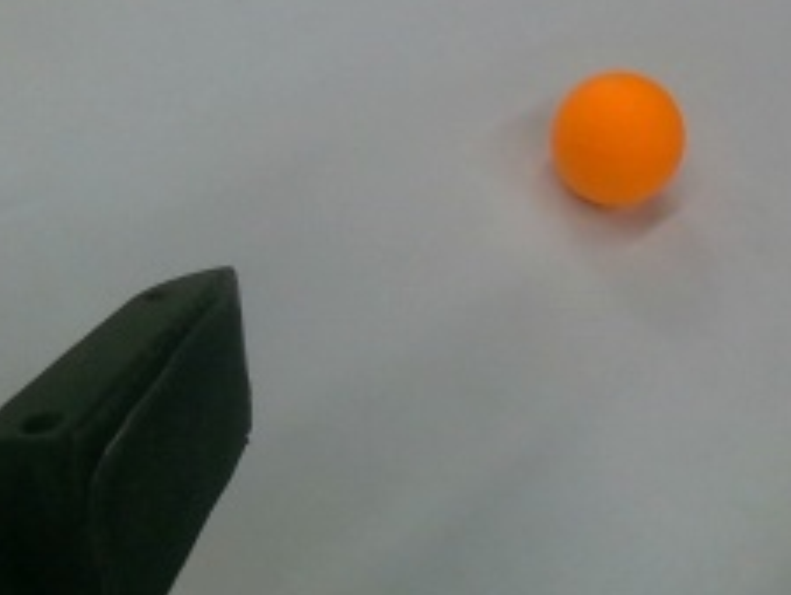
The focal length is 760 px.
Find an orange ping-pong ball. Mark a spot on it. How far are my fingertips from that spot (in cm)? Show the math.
Where the fingertips would meet: pixel (544, 309), depth: about 11.4 cm
Orange ping-pong ball: pixel (621, 124), depth: about 21.5 cm
Ahead = object depth - fingertip depth = 21.5 - 11.4 = 10.1 cm
Right of the fingertips: about 3.0 cm
Down from the fingertips: about -4.6 cm
Straight-line distance = sqrt(ahead^2 + right^2 + down^2) = sqrt(10.1^2 + 3.0^2 + (-4.6)^2) = 11.5 cm
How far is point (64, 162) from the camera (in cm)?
22.1
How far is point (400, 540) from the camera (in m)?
0.172
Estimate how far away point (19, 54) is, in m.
0.243
